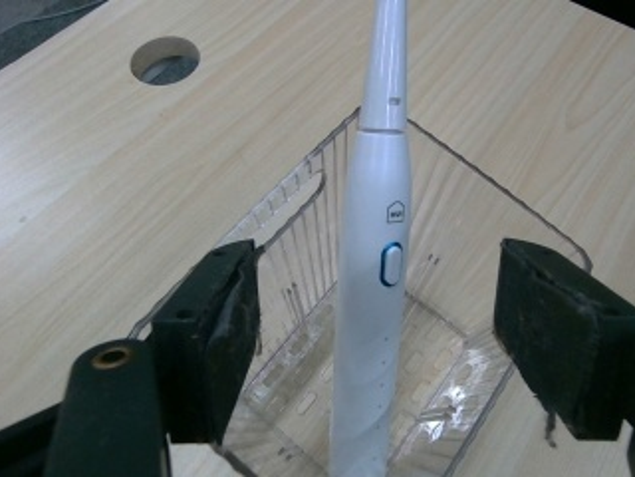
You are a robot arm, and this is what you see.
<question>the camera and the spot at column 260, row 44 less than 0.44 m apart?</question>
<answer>yes</answer>
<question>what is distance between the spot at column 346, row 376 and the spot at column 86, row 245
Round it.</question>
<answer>0.18 m</answer>
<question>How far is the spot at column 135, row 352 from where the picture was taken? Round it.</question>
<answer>0.07 m</answer>
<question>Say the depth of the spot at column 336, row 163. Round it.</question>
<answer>0.15 m</answer>
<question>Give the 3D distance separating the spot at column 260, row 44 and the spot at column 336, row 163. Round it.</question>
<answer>0.22 m</answer>
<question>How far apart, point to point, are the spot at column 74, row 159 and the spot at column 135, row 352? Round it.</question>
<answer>0.26 m</answer>
